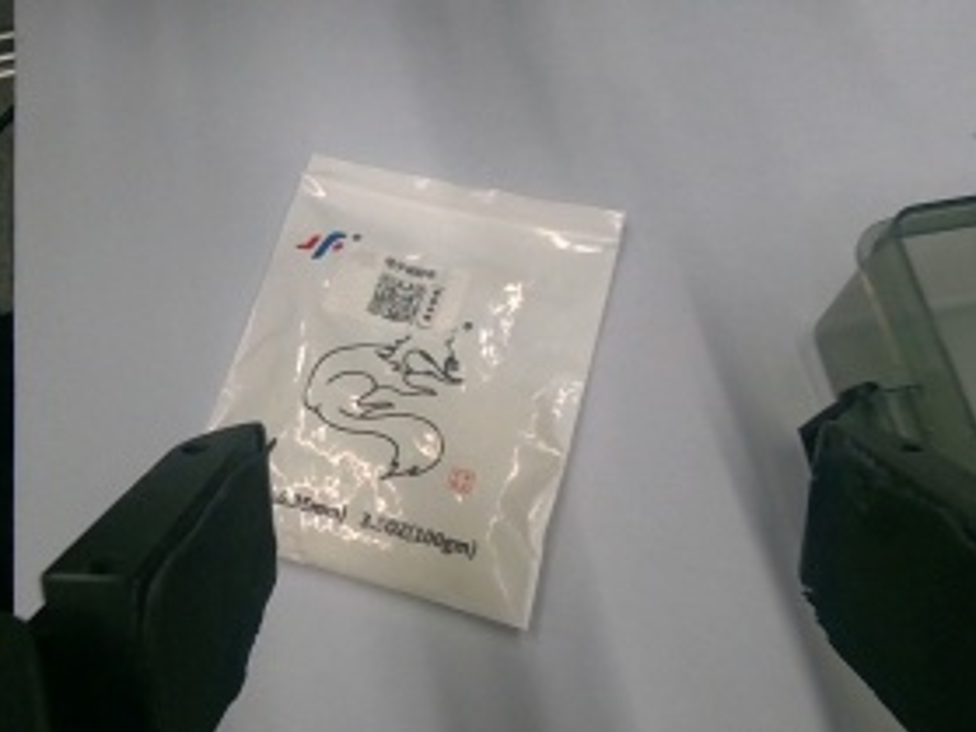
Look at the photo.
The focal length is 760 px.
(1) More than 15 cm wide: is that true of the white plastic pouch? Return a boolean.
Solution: false
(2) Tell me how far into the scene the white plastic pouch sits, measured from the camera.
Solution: 16.5 cm
